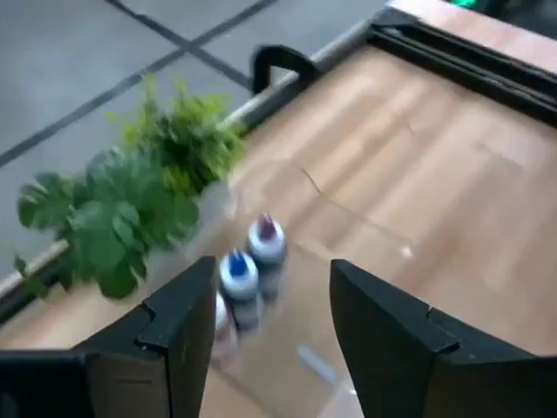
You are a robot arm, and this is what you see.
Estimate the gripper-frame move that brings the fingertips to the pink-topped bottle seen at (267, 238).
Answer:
0.6 centimeters right, 6.3 centimeters down, 17.1 centimeters forward
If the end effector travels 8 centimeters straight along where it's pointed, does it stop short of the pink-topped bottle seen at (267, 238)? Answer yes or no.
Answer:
yes
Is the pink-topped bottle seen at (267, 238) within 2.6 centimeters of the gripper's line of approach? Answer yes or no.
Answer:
no
